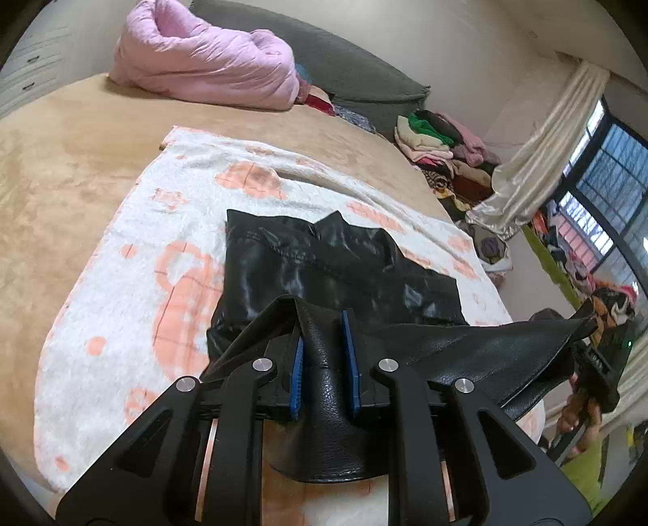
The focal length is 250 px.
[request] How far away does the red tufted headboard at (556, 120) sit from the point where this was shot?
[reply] Not in the image.
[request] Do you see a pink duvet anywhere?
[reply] Yes.
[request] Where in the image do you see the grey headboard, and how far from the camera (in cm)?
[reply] (356, 77), 157.8 centimetres
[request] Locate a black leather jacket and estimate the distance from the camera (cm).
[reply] (341, 267), 33.7 centimetres
